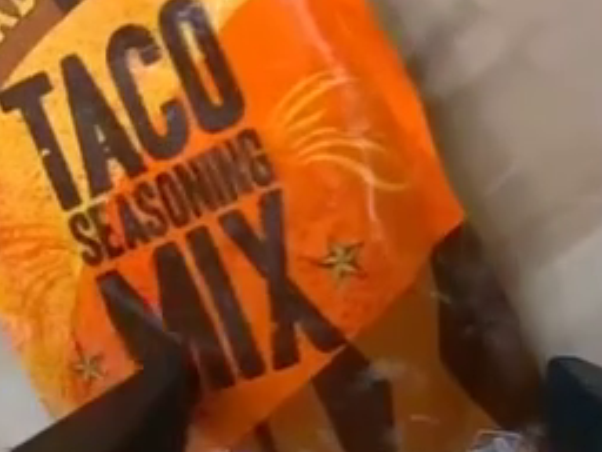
orange-brown taco seasoning packet (x, y): (x=177, y=177)
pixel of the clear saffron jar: not in the image
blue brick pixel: no blue brick in view
